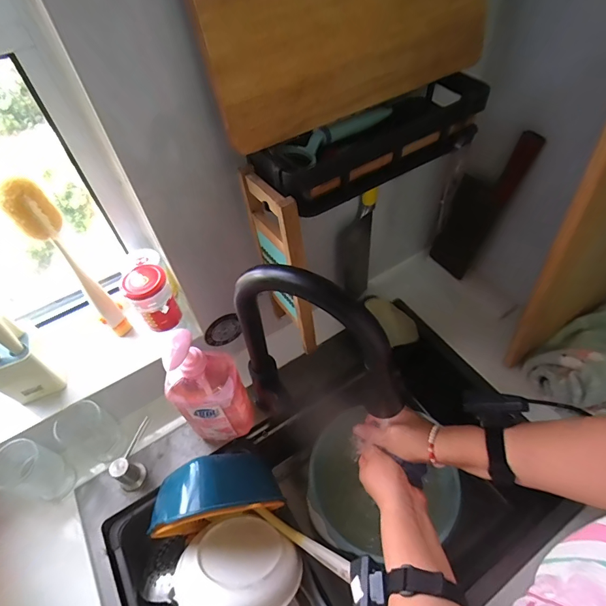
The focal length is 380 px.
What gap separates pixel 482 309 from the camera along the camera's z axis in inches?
31.07

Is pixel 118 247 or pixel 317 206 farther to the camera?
pixel 118 247

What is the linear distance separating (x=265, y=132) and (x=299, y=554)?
22.31 inches

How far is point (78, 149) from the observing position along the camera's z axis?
49.7 cm

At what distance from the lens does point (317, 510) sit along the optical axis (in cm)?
67.5

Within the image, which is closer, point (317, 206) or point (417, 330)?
point (317, 206)

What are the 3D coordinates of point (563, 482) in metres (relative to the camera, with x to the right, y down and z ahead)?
(0.278, 0.191, 0.407)

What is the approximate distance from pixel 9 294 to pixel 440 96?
2.570 ft

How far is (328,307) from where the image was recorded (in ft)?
1.171

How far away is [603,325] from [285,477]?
2.587ft

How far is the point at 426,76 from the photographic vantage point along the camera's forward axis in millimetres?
463

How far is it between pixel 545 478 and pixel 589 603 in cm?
14.9

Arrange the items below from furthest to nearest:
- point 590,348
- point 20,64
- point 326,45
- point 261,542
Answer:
point 590,348
point 261,542
point 20,64
point 326,45

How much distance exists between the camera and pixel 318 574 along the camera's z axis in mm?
544

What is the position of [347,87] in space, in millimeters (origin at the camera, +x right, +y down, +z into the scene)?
(48, -235, 417)

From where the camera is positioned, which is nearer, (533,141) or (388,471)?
(388,471)

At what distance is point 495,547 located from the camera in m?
0.643

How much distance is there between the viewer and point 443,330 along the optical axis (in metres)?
0.782

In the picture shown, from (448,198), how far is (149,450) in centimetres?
62.8

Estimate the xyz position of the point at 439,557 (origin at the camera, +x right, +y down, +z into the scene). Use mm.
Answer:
(148, 276, 414)

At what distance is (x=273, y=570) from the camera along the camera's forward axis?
0.523 m

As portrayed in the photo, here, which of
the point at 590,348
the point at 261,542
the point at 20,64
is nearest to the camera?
the point at 20,64

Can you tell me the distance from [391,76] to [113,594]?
768 mm
